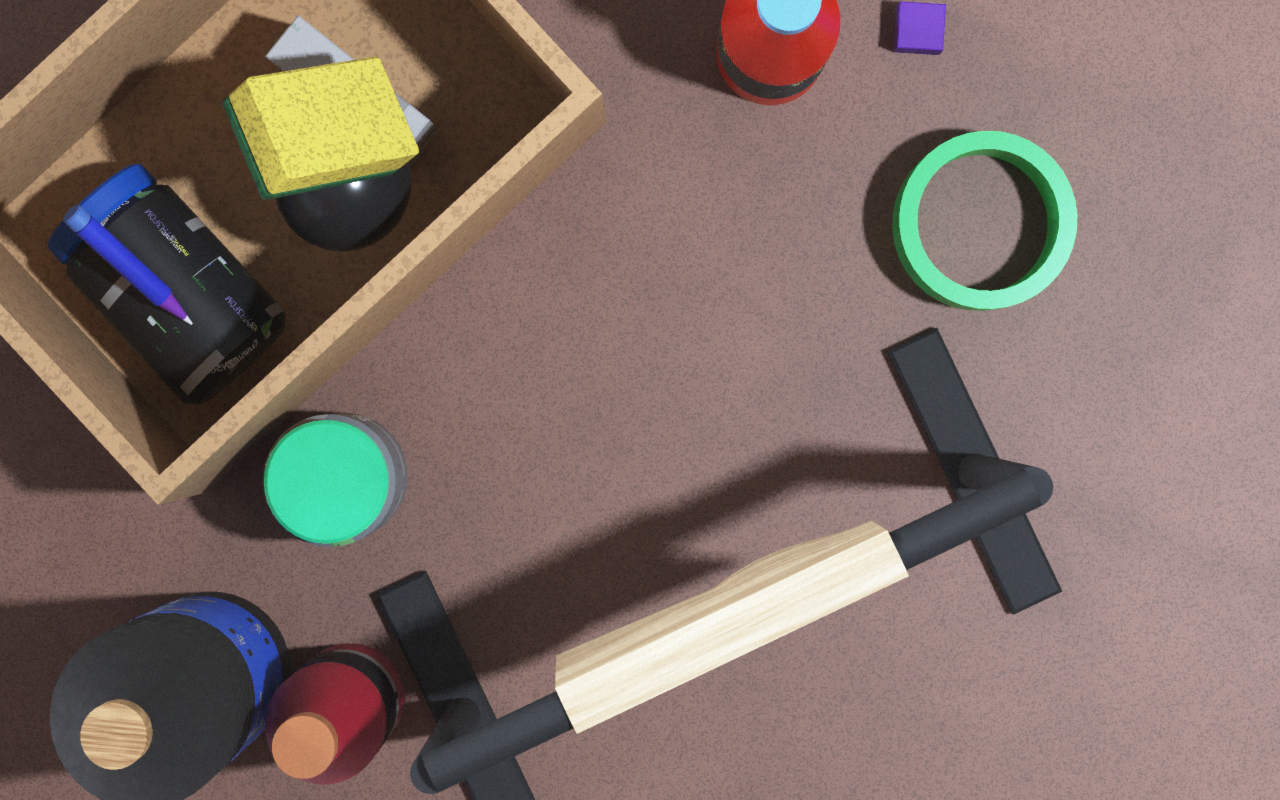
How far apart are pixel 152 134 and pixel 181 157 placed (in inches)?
0.80

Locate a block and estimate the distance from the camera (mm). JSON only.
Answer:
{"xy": [919, 28], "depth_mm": 1674}

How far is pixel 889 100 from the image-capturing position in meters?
1.700

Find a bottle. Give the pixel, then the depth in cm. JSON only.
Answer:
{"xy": [167, 697], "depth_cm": 143.0}

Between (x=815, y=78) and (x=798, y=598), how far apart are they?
0.338 metres

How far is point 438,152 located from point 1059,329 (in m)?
0.355

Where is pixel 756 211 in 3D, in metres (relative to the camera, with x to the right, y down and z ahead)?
(0.064, -0.104, 1.700)

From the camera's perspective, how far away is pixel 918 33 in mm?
1674

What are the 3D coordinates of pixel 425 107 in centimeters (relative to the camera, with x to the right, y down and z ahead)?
(-11.8, -16.1, 169.7)

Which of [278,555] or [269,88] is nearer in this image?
[269,88]

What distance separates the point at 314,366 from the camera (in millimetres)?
1563

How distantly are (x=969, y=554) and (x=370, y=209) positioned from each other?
38.8cm

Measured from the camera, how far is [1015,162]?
1686 millimetres

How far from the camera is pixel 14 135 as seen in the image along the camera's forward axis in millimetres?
1567

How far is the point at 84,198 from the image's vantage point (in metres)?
1.698

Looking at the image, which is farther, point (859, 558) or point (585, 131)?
point (585, 131)

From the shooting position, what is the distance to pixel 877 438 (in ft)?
5.580

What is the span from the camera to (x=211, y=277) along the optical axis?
1632mm
